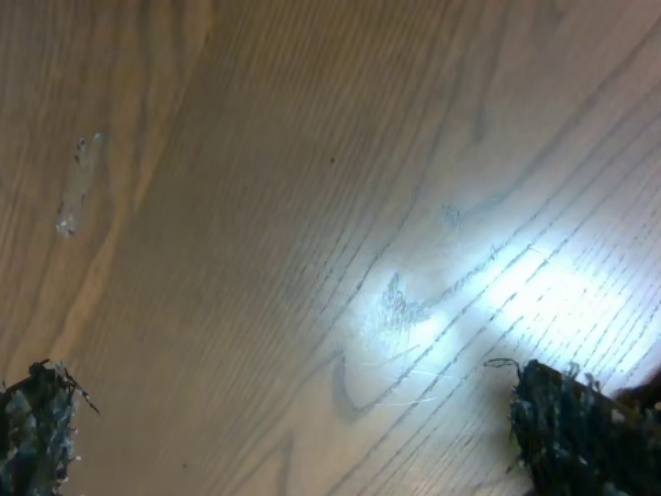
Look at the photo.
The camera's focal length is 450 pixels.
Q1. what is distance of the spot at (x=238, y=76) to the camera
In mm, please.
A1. Close to 271 millimeters.

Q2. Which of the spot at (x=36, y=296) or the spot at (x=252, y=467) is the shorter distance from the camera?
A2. Looks like the spot at (x=36, y=296).

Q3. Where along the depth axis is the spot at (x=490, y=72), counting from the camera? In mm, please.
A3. Somewhere near 273 millimeters.

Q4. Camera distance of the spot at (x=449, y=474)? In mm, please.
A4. Roughly 376 millimeters from the viewpoint.

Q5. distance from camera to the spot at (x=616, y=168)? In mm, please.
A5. Depth: 293 millimeters.

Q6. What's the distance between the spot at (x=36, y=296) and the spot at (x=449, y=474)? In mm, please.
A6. ~359 millimeters

